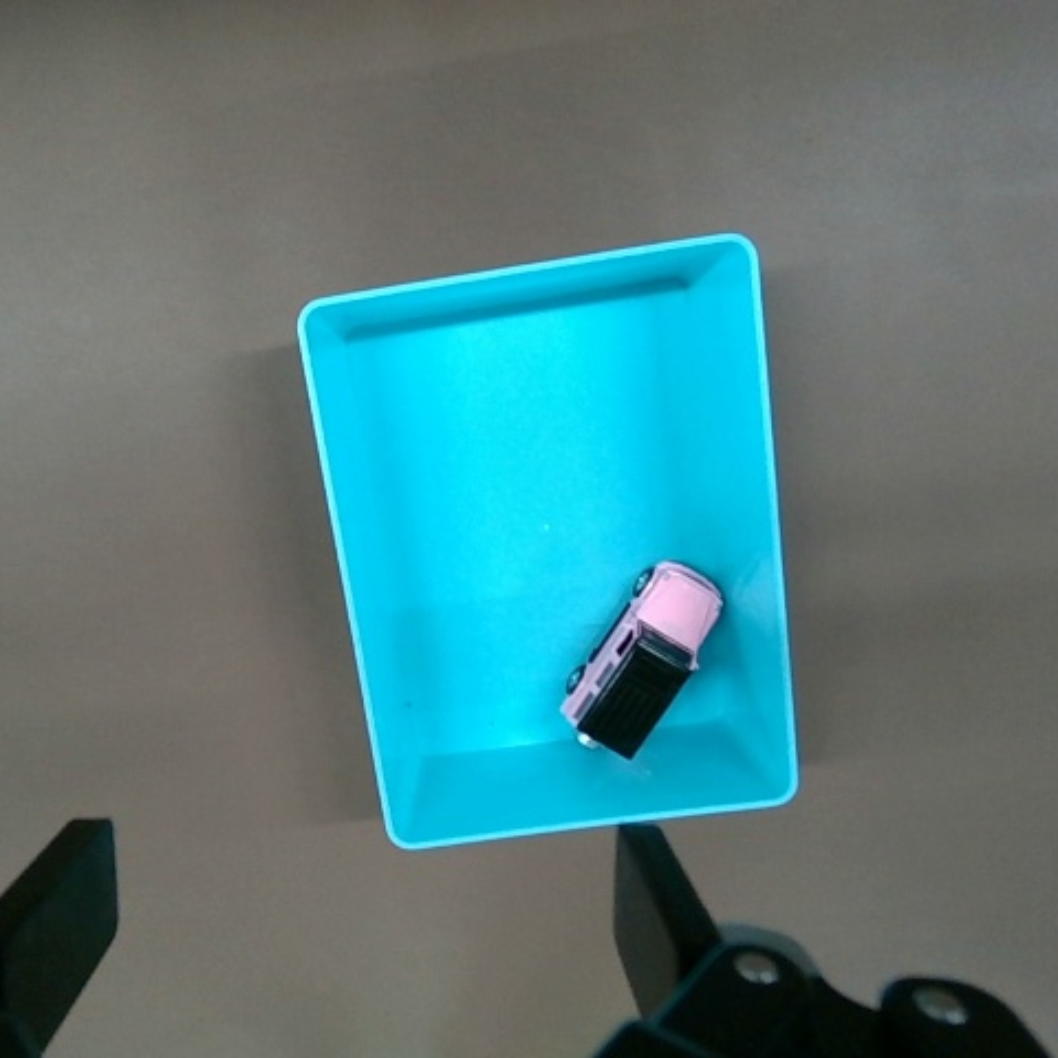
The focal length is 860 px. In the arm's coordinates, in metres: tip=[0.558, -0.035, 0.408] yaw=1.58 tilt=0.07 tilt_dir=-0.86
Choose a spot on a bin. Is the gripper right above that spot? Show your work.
Bin: at (547, 541)
Going straight down, the gripper lands at: (443, 518)
Gap right in the picture ~ 0.070 m
Gap up in the picture ~ -0.016 m
Picture right, in the arm's axes = (cos(yaw), sin(yaw)) = (cos(1.58), sin(1.58)) = (-0.009, 1.000)
Picture up, in the arm's axes = (-sin(yaw), cos(yaw)) = (-1.000, -0.009)
Move = gap right * picture right + gap up * picture up = 0.070 * (-0.009, 1.000) + (-0.016) * (-1.000, -0.009) = (0.015, 0.070) m
Target = tip + move = (0.558, -0.035) + (0.015, 0.070) = (0.573, 0.035) m
Length of the move = sqrt(0.015**2 + 0.070**2) = 0.072 m
Lined up (within 0.02 m)? 0.072 >= 0.02, so no
